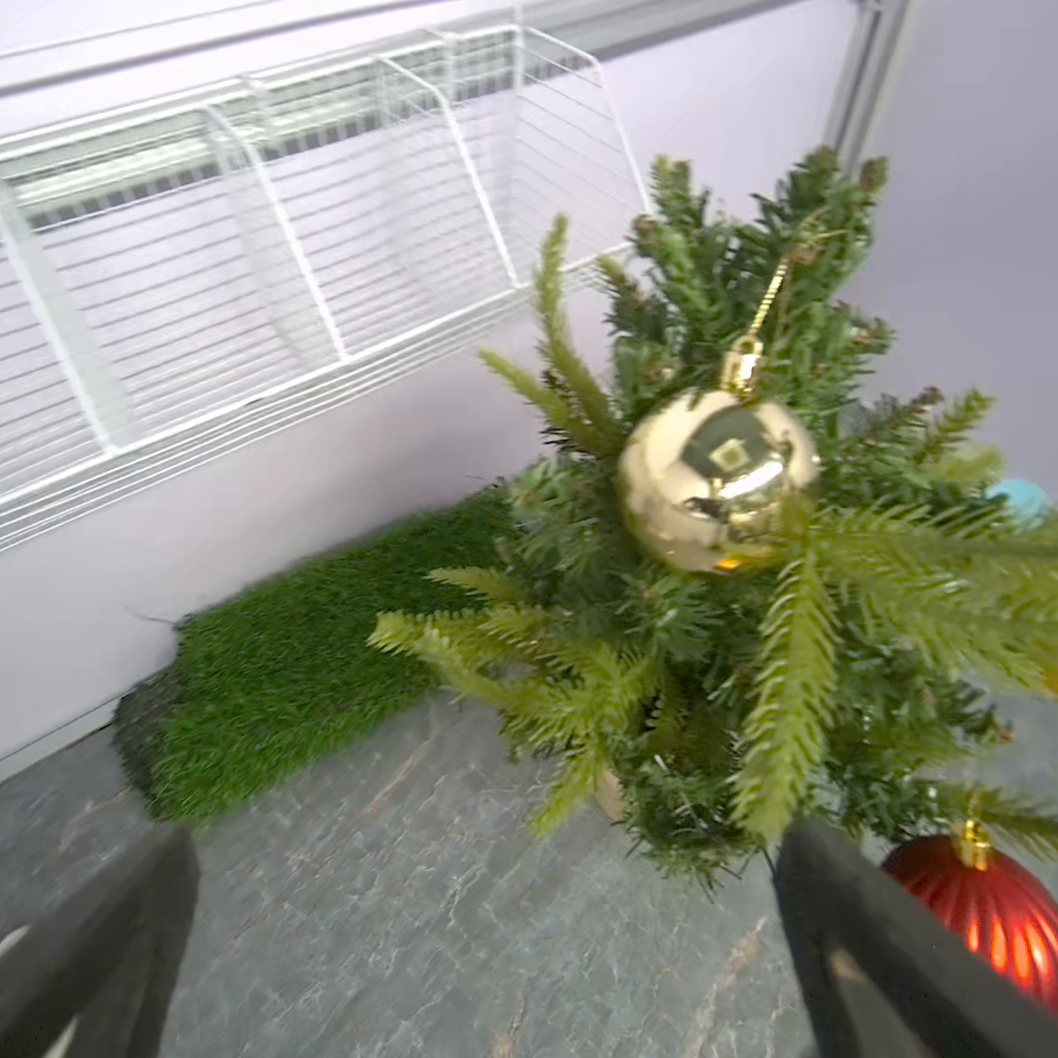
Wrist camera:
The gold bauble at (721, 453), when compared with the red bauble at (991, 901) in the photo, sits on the left.
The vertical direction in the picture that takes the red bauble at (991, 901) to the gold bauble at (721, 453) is up.
